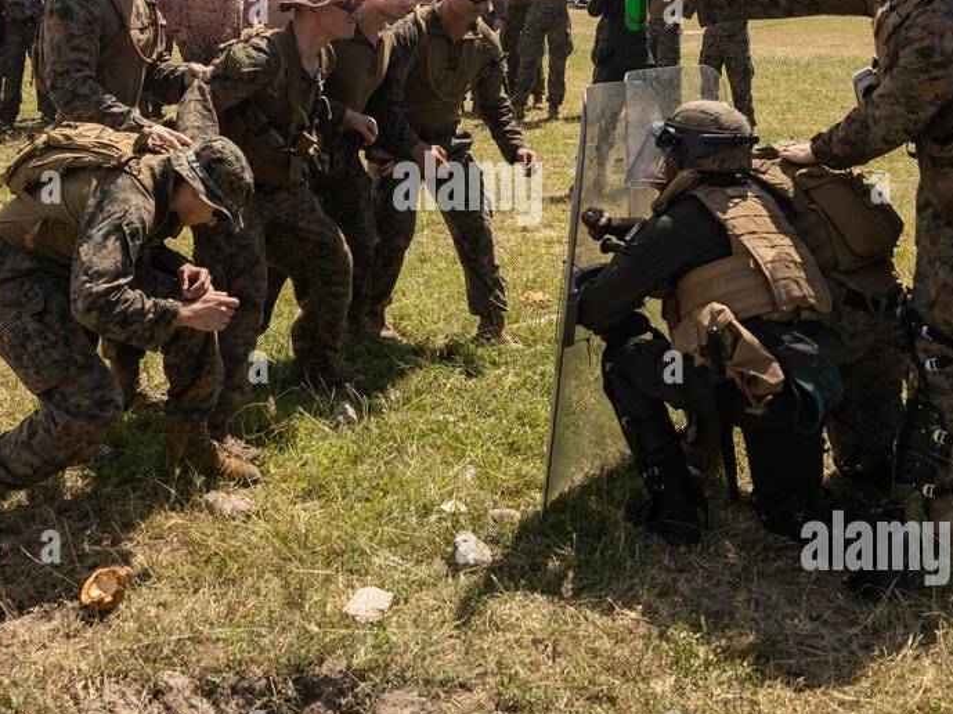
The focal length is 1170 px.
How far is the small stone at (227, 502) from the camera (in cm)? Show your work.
Edge pixels: (199, 498), (255, 511)
Real size: about 23.0 cm
Size in pixels = sqrt((255 - 199)^2 + (511 - 498)^2) = 57 px
Depth = focal length * real size / size in pixels = 1170 * 23.0 / 57 = 472.1 cm
